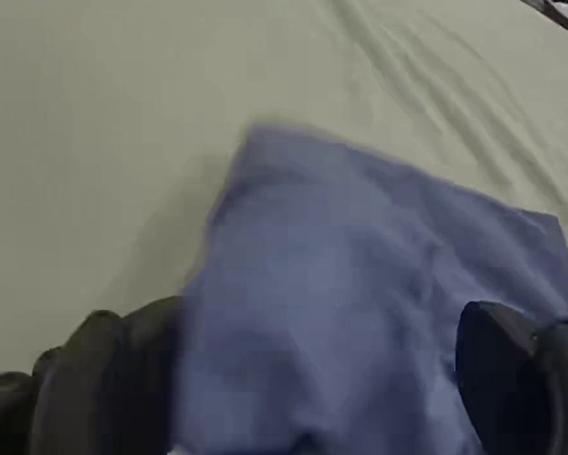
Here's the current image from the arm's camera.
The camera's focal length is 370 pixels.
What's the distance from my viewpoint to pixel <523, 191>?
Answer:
27.5 centimetres
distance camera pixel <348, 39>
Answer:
33.9 centimetres
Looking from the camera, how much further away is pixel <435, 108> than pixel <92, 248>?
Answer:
13.1 centimetres
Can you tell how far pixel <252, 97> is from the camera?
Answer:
26.1 centimetres
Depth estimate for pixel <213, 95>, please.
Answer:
25.4 centimetres
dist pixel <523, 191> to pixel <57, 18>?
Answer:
44.9 centimetres
